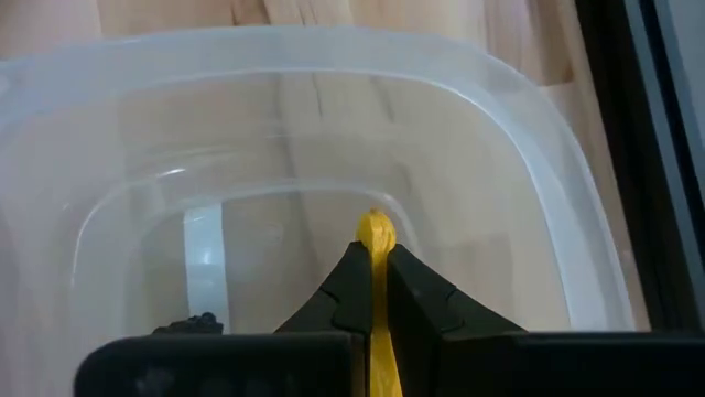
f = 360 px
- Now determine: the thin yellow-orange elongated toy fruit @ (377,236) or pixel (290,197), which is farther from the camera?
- Pixel (290,197)
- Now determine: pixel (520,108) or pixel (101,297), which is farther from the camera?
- Pixel (520,108)
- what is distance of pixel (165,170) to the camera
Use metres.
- 0.122 m
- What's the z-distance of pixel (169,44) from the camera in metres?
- 0.126 m
